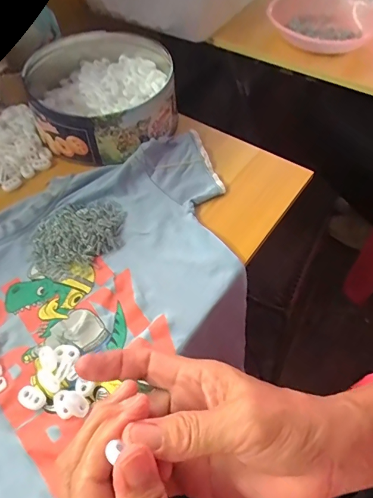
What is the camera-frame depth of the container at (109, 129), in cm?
51.2
